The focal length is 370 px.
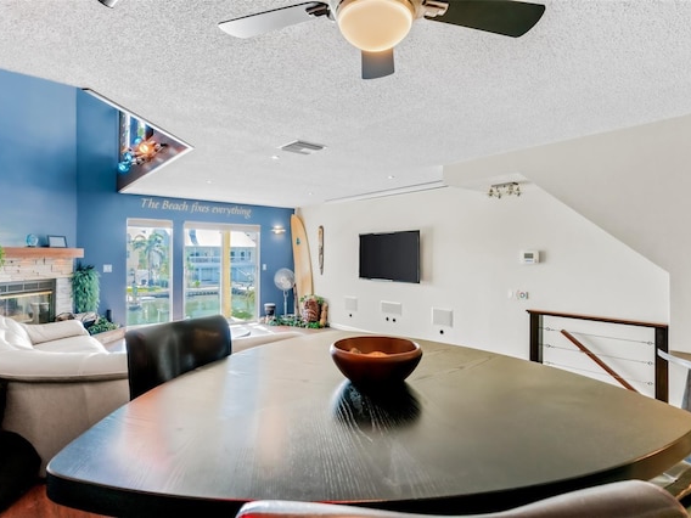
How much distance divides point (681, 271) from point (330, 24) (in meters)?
2.89

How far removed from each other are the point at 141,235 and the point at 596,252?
6986 mm

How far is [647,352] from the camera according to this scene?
349cm

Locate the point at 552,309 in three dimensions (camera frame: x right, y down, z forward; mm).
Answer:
(2324, 564, 4074)

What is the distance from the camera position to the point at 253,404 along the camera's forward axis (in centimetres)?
104

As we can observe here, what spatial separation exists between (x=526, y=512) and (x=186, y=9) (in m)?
1.91

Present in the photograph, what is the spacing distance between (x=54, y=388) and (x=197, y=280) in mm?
5236

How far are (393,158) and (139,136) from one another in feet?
12.5

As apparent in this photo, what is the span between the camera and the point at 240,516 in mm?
368

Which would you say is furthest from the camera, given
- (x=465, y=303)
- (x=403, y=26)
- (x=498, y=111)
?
(x=465, y=303)

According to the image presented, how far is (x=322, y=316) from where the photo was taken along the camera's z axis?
23.9 ft

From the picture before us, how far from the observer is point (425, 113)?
2.61 metres

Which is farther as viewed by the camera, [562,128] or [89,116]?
[89,116]

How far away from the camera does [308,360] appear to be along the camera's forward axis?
1516 mm

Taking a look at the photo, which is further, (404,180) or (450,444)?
(404,180)

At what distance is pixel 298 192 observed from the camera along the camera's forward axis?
6.12 meters

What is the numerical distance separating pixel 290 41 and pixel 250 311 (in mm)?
6733

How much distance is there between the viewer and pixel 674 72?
1.97 metres

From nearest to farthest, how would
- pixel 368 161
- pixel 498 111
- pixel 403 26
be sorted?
pixel 403 26 → pixel 498 111 → pixel 368 161

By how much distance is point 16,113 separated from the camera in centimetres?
498

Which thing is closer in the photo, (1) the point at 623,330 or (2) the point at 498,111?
(2) the point at 498,111

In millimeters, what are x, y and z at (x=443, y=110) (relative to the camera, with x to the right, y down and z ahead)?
(680, -1033, 2535)

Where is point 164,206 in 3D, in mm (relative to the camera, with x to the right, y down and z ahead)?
(-3308, -972, 6796)
